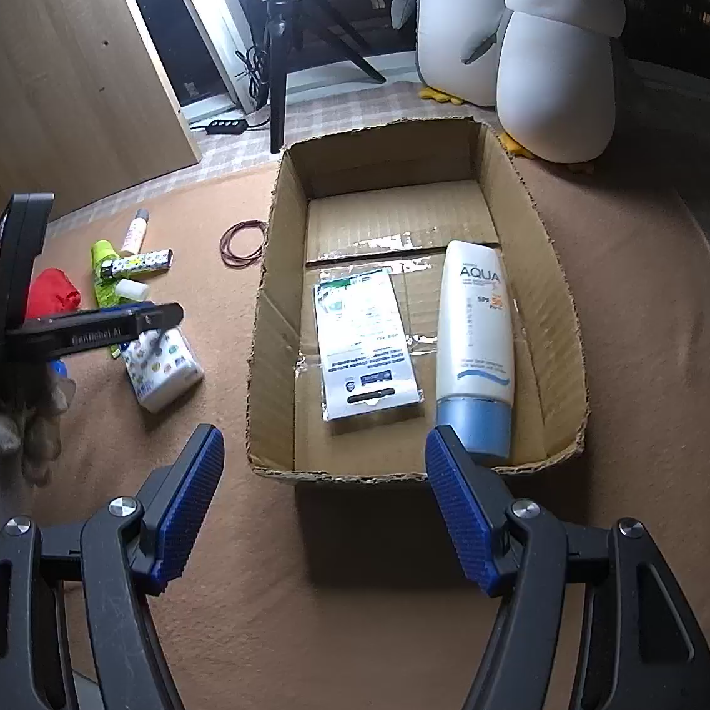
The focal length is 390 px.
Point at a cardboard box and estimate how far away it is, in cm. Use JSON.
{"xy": [268, 298], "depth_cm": 23.4}
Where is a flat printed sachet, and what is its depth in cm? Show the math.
Pixel: (365, 348)
Opposite edges: (320, 352), (405, 335)
Apparent size = √((405 - 320)² + (352 - 335)²) = 87 px
Actual size ≈ 5.6 cm
Depth = focal length × actual size / apparent size = 390 × 5.6 / 87 = 25.1 cm
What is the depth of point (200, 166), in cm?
44.5
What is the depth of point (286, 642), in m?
0.179
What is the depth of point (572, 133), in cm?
24.8
